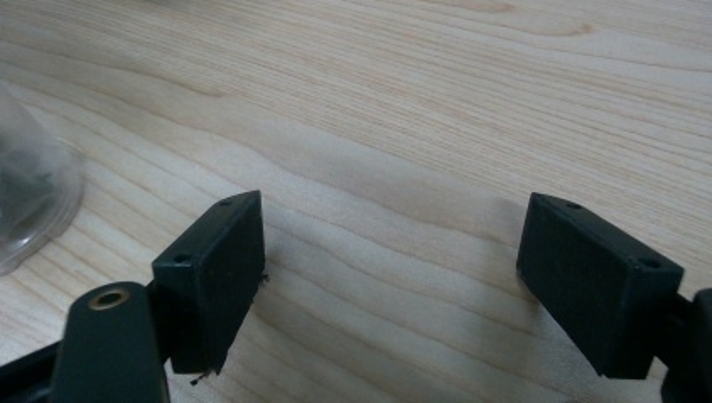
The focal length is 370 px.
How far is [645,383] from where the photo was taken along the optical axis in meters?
0.078

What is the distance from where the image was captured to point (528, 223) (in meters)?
0.086

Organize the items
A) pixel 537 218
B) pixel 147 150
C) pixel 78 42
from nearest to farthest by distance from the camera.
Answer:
pixel 537 218 → pixel 147 150 → pixel 78 42

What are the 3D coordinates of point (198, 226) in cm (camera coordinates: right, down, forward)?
(-3.1, 0.5, 7.2)

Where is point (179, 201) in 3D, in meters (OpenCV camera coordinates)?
(-0.055, 0.000, 0.113)

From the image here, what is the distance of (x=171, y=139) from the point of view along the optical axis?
12.5 centimetres

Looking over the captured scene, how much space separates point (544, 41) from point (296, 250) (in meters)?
0.129

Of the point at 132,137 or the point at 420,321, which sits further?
the point at 132,137

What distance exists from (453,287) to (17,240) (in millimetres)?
126

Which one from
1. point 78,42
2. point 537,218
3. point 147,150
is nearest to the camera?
point 537,218

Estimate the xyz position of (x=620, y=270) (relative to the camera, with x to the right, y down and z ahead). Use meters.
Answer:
(0.045, 0.012, 0.062)

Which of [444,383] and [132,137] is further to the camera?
[132,137]

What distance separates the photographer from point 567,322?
7.4 cm

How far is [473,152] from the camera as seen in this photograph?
0.399 ft

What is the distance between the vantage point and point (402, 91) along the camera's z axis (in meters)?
0.135

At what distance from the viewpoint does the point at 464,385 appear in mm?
89

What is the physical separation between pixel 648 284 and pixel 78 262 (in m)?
0.135

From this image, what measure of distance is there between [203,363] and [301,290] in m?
0.039

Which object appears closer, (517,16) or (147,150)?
(147,150)

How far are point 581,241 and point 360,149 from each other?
0.071 m

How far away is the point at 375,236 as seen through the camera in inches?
4.23

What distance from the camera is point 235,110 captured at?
0.429 ft

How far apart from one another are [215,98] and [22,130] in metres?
0.061
